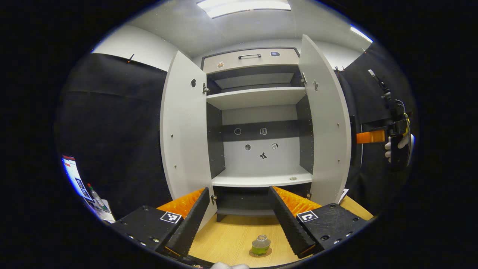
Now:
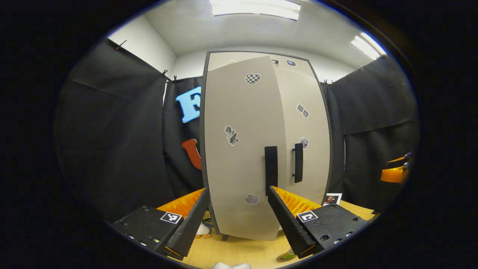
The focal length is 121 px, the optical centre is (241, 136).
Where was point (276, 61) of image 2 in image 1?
[259, 55]
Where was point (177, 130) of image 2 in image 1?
hidden
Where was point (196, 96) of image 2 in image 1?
hidden
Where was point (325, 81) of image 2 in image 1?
[336, 68]
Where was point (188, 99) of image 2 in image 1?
hidden
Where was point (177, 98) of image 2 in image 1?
hidden
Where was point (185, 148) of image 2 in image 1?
hidden
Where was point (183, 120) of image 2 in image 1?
hidden
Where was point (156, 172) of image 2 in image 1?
hidden
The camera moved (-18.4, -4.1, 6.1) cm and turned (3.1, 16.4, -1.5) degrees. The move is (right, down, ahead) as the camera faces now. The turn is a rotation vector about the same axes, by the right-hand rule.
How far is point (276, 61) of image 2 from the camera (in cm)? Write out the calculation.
Same point in image 1: (259, 55)
Lens distortion: too large to triangulate
Depth: about 40.4 cm
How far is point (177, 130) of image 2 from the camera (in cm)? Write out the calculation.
Same point in image 1: hidden, so can't triangulate
Depth: about 90.5 cm
